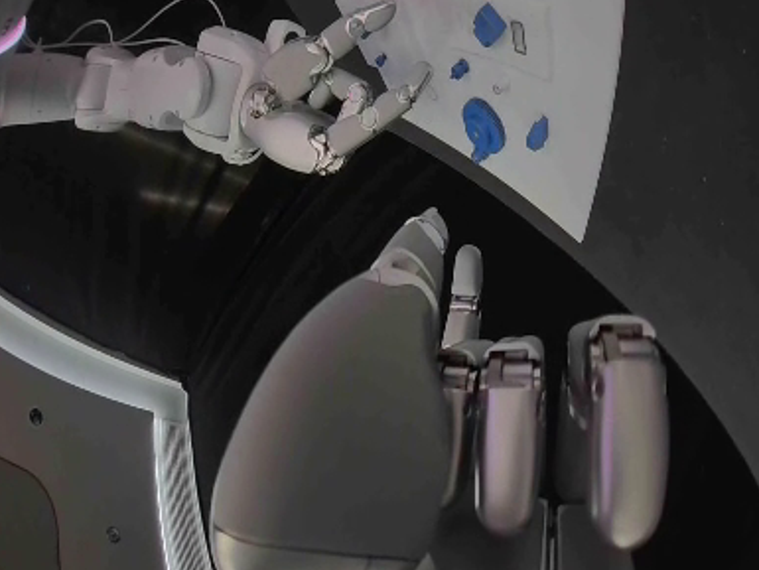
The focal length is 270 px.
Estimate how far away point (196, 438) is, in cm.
139.4
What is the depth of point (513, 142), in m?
0.260
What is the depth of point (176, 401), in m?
1.418
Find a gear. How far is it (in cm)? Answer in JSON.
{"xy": [478, 135], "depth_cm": 28.1}
